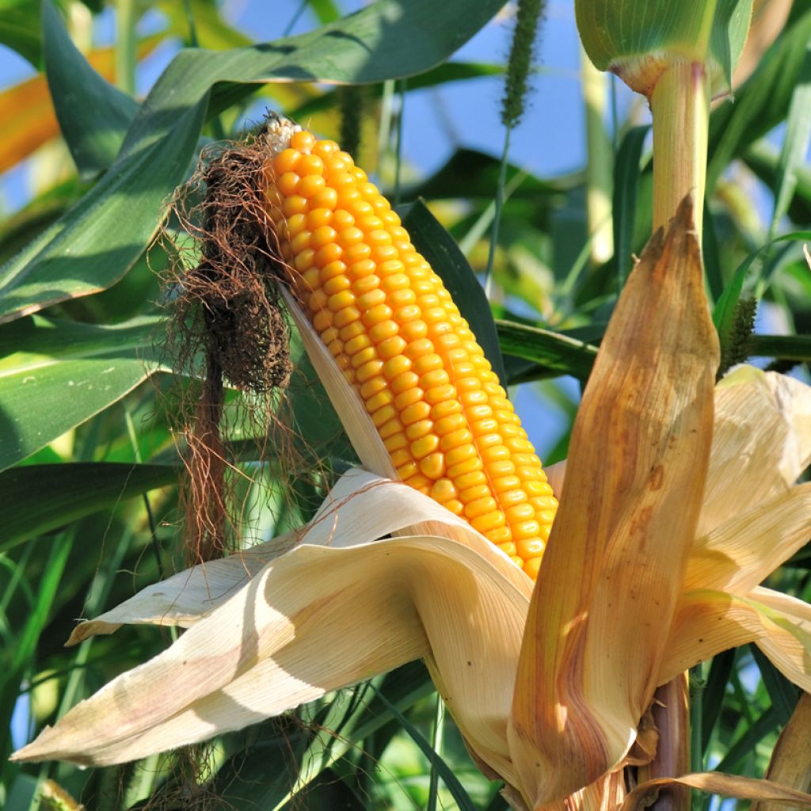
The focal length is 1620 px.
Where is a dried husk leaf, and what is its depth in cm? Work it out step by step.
Pixel: (315, 633)
Opposite edges: (15, 755), (527, 580)
Apparent size = sqrt((527 - 15)**2 + (755 - 580)**2) = 541 px
Real size ~ 17.9 cm
Distance = focal length * real size / apparent size = 1620 * 17.9 / 541 = 53.6 cm
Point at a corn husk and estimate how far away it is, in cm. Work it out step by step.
Pixel: (619, 530)
Opposite edges: (550, 801), (688, 205)
Apparent size = sqrt((688 - 550)**2 + (801 - 205)**2) = 612 px
Real size ~ 18.8 cm
Distance = focal length * real size / apparent size = 1620 * 18.8 / 612 = 49.8 cm
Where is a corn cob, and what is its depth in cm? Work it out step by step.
Pixel: (404, 346)
Opposite edges: (271, 123), (537, 573)
Apparent size = sqrt((537 - 271)**2 + (573 - 123)**2) = 523 px
Real size ~ 19.1 cm
Distance = focal length * real size / apparent size = 1620 * 19.1 / 523 = 59.2 cm
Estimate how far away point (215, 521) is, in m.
0.631
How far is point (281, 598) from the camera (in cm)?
53.3
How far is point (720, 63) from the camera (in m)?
0.555
